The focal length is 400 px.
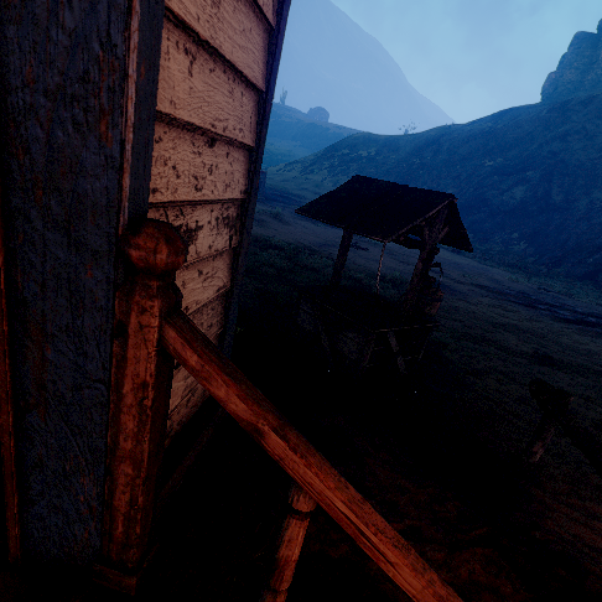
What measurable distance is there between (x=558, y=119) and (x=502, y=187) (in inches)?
388

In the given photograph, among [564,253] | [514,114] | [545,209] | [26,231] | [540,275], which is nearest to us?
[26,231]

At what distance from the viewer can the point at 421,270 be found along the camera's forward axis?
4.83 m

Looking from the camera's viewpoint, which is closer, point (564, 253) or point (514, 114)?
point (564, 253)

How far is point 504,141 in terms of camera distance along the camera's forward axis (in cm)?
3800

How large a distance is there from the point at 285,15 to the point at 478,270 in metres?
17.6

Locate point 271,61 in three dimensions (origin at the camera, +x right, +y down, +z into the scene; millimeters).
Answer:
(-125, -961, 1698)

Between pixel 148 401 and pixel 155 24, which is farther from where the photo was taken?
pixel 148 401

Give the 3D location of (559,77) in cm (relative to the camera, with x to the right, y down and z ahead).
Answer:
(2963, -2552, 4990)

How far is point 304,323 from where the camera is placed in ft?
18.2

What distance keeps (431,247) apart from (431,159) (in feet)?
128

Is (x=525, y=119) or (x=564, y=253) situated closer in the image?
(x=564, y=253)

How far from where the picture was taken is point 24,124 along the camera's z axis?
29.3 inches

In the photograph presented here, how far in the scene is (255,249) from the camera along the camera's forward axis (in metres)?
11.3

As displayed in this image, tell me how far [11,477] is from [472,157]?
42.4 metres

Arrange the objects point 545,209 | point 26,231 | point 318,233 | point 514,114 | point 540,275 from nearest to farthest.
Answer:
point 26,231 < point 318,233 < point 540,275 < point 545,209 < point 514,114

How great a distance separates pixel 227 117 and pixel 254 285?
6453 millimetres

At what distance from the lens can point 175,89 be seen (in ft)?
3.45

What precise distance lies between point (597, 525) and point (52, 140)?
453cm

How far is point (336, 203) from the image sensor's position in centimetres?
505

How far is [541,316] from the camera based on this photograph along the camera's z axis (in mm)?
11514

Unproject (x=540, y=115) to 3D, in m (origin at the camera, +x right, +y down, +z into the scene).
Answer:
(21.10, -16.20, 37.90)

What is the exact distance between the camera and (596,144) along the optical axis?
31990 mm
